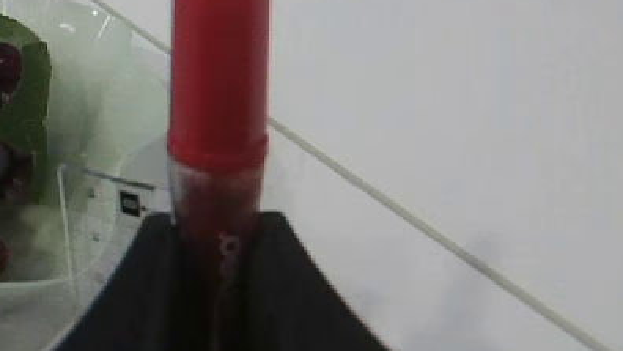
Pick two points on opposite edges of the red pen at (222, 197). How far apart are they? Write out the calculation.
True span ≈ 1.2 cm
Opposite edges: (173, 196), (258, 198)
Apparent span = √((258 − 173)² + (198 − 196)²) = 85 px
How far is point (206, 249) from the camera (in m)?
0.106
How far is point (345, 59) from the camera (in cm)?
41.3
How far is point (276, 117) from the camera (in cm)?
38.6
